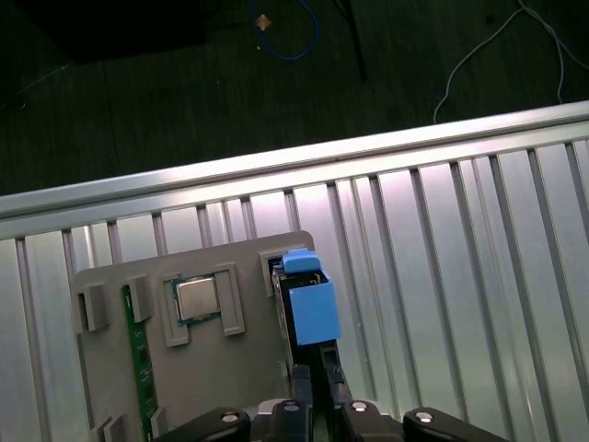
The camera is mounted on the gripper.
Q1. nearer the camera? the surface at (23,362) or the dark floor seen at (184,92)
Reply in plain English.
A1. The surface at (23,362) is closer to the camera.

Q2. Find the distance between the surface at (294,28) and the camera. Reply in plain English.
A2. Roughly 119.3 cm.

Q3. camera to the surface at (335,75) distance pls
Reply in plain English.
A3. 118.4 cm, roughly.

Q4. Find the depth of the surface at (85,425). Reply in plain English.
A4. About 30.2 cm from the camera.

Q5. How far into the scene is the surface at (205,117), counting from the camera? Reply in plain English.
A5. That's 114.0 cm.

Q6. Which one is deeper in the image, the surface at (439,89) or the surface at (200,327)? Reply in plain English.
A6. The surface at (439,89) is deeper.

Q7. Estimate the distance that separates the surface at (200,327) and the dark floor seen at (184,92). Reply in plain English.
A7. About 101.1 cm, straight-line.

